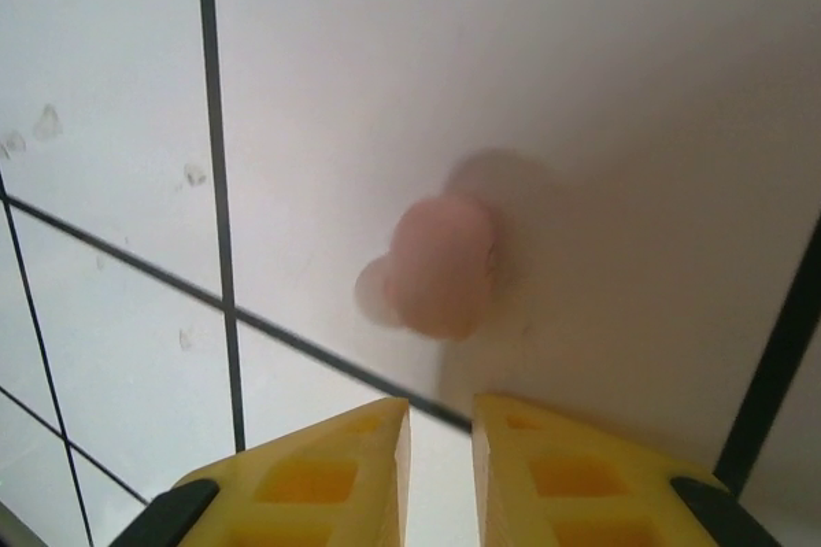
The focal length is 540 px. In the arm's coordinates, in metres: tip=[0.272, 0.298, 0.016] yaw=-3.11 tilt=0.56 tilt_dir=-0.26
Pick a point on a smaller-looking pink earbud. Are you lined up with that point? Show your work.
Smaller-looking pink earbud: pixel (437, 283)
Spot straight below the gripper: (453, 410)
Error right in the image ≈ 0.002 m
Error up in the image ≈ 0.029 m
Image right, in the arm's axes = (cos(yaw), sin(yaw)) = (cos(-3.11), sin(-3.11)) = (-1.000, -0.032)
Image up, in the arm's axes = (-sin(yaw), cos(yaw)) = (0.032, -1.000)
Move = error right × image right + error up × image up = 0.002 × (-1.000, -0.032) + 0.029 × (0.032, -1.000) = (-0.001, -0.029) m
Target = tip + move = (0.272, 0.298) + (-0.001, -0.029) = (0.271, 0.269) m
Distance to move = √((-0.001)² + (-0.029)²) = 0.029 m
Lined up (within 0.02 m)? 0.029 ≥ 0.02, so no
